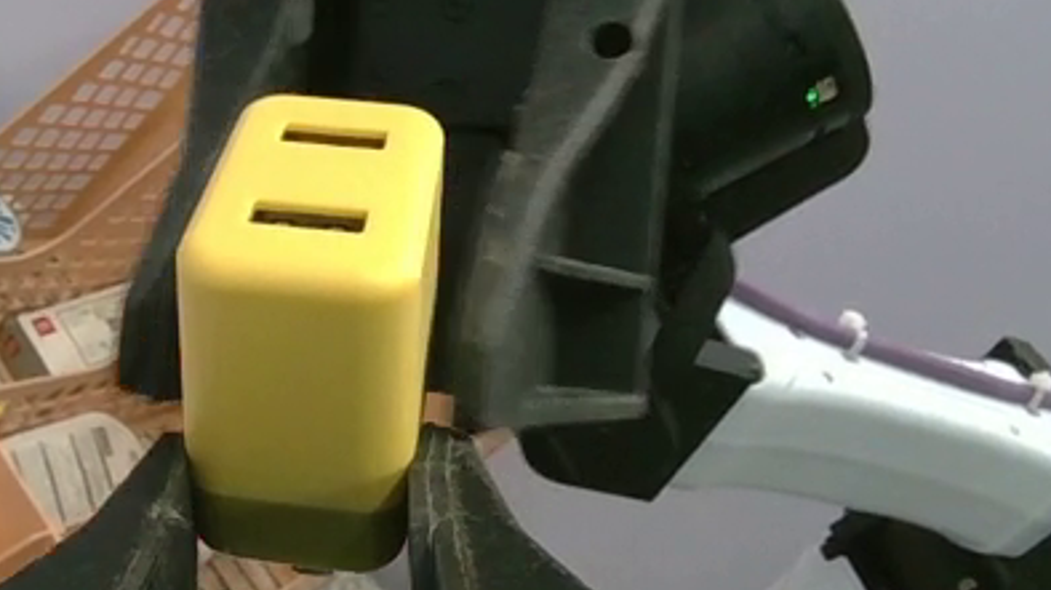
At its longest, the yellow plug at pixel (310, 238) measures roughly 6 cm.
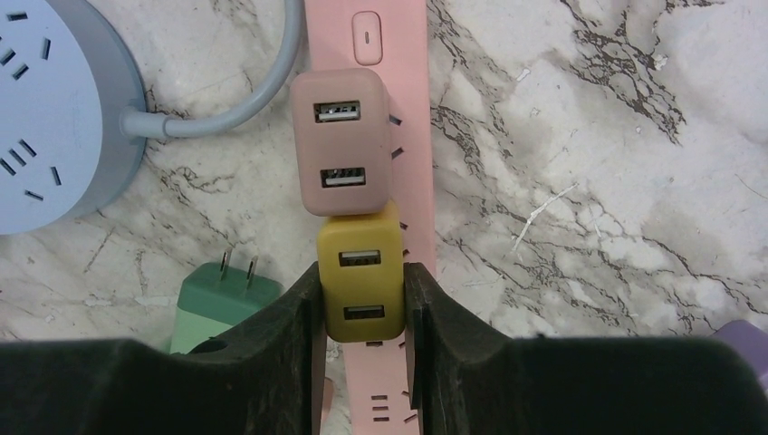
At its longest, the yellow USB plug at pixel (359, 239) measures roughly 4 cm.
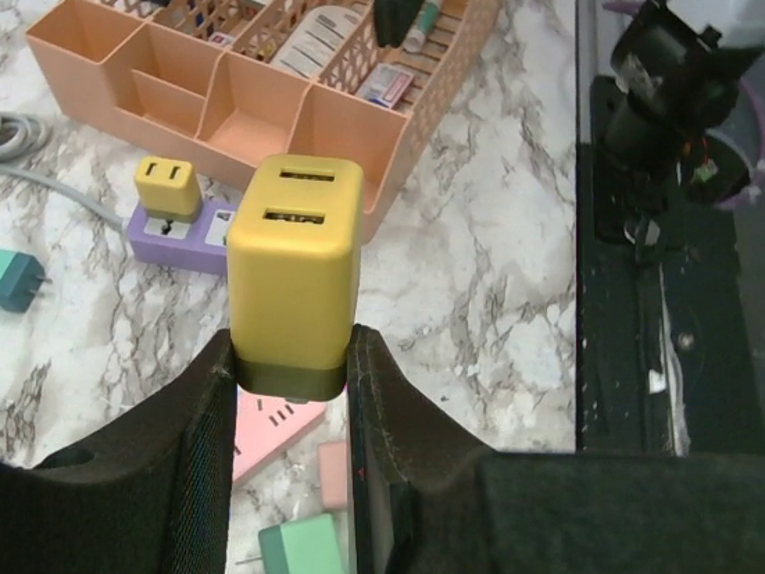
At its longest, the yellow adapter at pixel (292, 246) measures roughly 6 cm.
